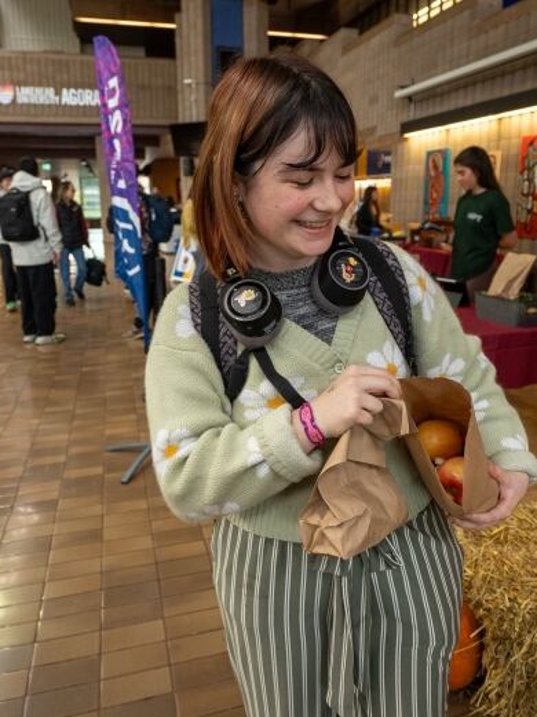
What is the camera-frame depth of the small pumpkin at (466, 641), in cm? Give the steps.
Edges: (468, 601), (459, 692)
Real size across the line of sight ≈ 30.2 cm
Size in the image = √((468 − 459)² + (692 − 601)²) = 91 px
Focal length ≈ 610 px
Distance = focal length × real size ÷ size in the image = 610 × 30.2 ÷ 91 = 202.4 cm
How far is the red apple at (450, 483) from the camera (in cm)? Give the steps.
Edges: (459, 455), (458, 505)
Real size across the line of sight ≈ 8.7 cm
Size in the image = √((459 − 458)² + (505 − 455)²) = 50 px
Distance = focal length × real size ÷ size in the image = 610 × 8.7 ÷ 50 = 106.1 cm
